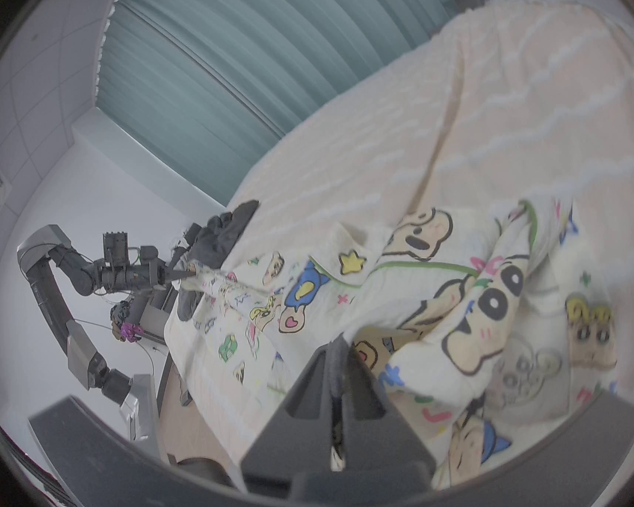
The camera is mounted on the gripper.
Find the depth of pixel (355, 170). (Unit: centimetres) 29.1 centimetres
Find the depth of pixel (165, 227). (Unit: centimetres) 216.0 centimetres
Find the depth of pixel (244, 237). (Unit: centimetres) 53.5 centimetres
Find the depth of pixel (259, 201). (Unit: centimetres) 63.8 centimetres
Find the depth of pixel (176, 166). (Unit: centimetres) 208.9 centimetres
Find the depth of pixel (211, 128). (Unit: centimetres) 156.3 centimetres
